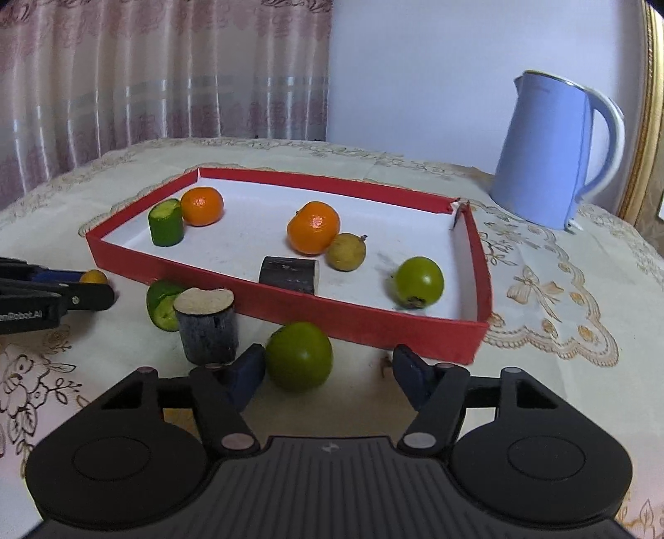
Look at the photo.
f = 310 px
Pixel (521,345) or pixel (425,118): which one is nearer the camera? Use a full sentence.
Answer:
In this photo, of pixel (521,345) and pixel (425,118), the one closer to the camera is pixel (521,345).
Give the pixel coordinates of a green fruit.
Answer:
(299,355)
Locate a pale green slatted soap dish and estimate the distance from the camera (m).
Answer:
I can't spot any pale green slatted soap dish.
